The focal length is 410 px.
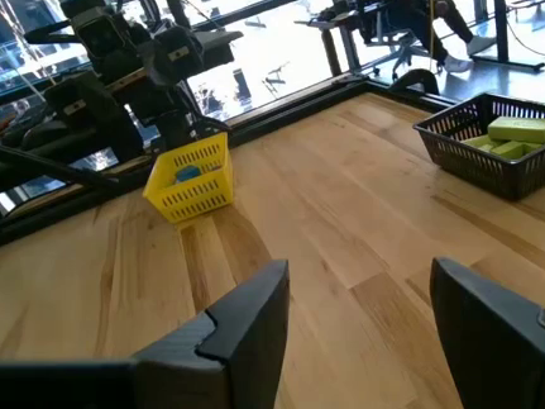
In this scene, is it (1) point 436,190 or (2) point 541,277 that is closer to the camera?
(2) point 541,277

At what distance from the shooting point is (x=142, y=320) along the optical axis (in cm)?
42.2

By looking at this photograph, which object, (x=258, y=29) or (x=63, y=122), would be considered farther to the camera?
(x=258, y=29)

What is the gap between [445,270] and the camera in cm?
9.1

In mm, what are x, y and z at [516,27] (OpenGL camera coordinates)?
(2223, 1622, -3479)

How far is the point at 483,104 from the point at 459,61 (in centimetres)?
339.9

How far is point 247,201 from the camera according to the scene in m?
0.57

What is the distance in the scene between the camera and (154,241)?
0.56m

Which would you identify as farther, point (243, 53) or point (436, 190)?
point (243, 53)

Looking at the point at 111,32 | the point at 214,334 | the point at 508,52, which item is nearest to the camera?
the point at 214,334

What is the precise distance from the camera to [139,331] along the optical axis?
41.0 cm

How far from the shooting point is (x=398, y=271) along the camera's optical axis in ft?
1.15

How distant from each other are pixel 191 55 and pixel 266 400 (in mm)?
554

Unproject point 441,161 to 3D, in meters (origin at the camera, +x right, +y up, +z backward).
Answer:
(0.196, 0.050, -0.454)

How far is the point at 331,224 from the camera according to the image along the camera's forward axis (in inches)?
17.72

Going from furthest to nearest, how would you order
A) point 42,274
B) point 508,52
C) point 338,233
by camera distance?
point 508,52 > point 42,274 > point 338,233

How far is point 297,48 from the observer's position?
358.6 centimetres

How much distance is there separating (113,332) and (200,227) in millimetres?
171

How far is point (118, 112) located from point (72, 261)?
0.21 m

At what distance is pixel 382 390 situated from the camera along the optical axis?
262 millimetres

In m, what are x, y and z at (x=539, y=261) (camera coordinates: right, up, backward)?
(0.212, -0.046, -0.302)

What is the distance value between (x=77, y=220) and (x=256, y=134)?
33.2 cm

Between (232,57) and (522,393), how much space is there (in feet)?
3.74
